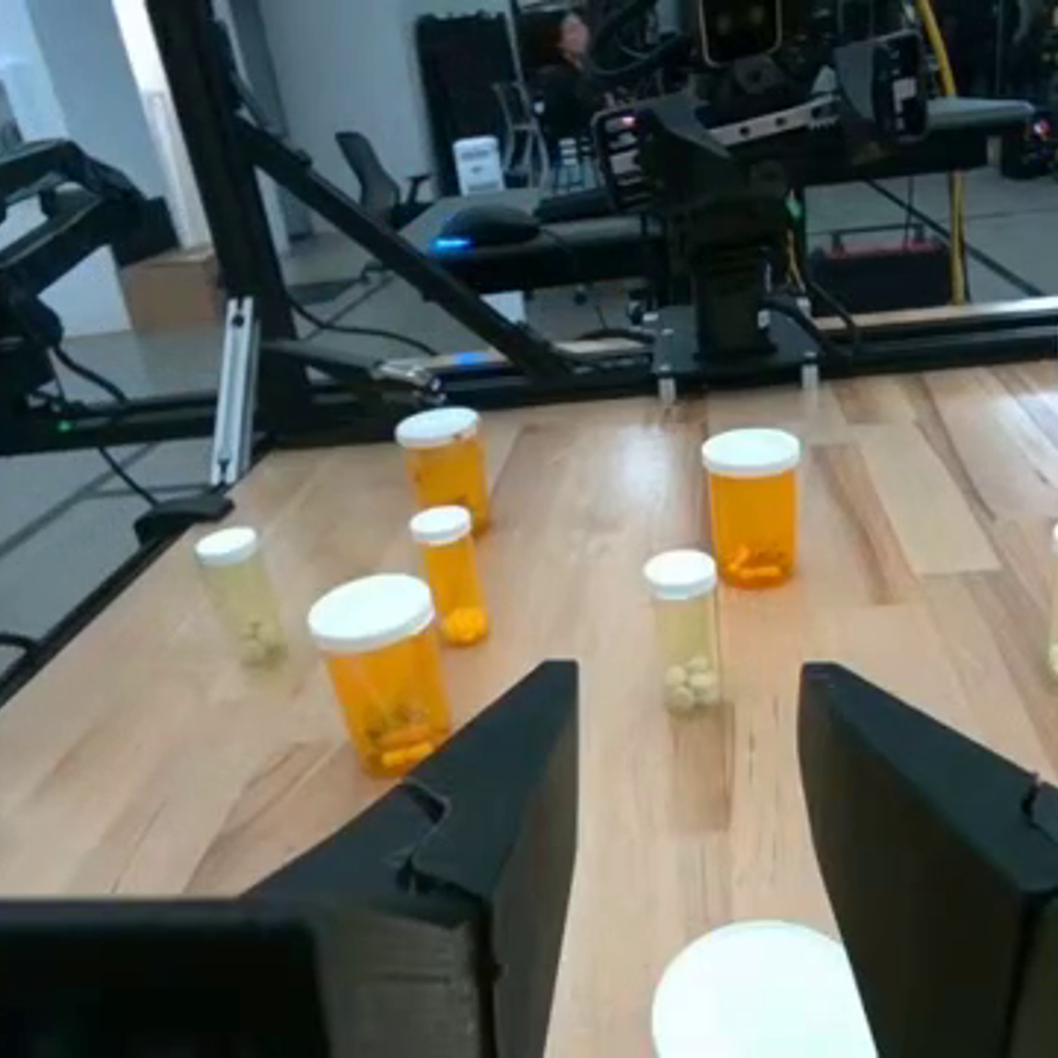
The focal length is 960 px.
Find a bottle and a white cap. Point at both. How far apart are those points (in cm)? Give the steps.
Bottle: pixel (680, 574), depth ≈ 35.1 cm
White cap: pixel (371, 612), depth ≈ 34.2 cm
Difference in the image plane ≈ 11.2 cm
Depth difference = 35.1 - 34.2 = 0.9 cm
Straight-line distance = √(difference in the image plane² + depth difference²) = √(11.2² + 0.9²) = 11.2 cm
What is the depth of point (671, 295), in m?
0.92
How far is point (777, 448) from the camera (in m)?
0.43
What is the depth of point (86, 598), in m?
0.54
